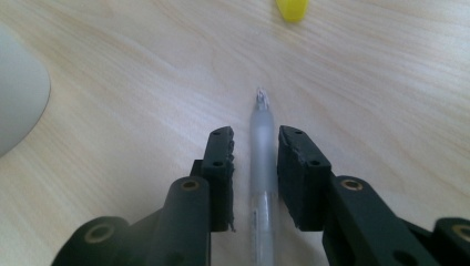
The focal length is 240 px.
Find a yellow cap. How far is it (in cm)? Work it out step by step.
Location: (293, 13)
Opposite edges: (281, 11), (305, 11)
Size in pixels = 305 - 281 = 24 px
Real size ≈ 1.5 cm
Distance = focal length × real size / size in pixels = 240 × 1.5 / 24 = 15.0 cm
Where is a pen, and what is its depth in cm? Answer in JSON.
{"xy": [265, 206], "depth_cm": 8.7}
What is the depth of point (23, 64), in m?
0.13
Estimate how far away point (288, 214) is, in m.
0.09
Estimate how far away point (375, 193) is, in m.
0.06
